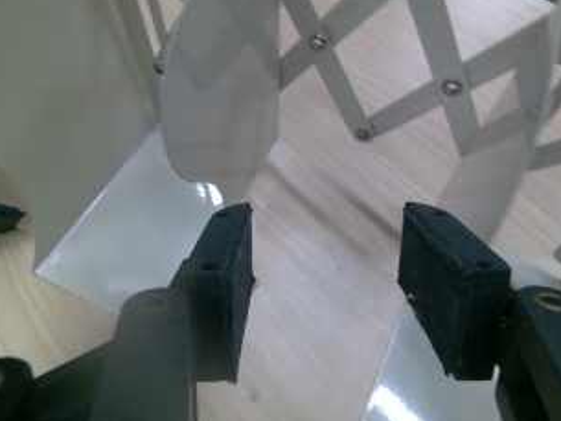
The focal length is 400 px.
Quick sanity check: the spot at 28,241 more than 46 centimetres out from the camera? No
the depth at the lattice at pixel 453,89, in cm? 18.3 centimetres.
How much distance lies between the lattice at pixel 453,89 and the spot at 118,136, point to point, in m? 0.203 metres or so.
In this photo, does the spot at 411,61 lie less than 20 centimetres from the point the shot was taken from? No
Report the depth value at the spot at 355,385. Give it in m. The depth is 0.207 metres.
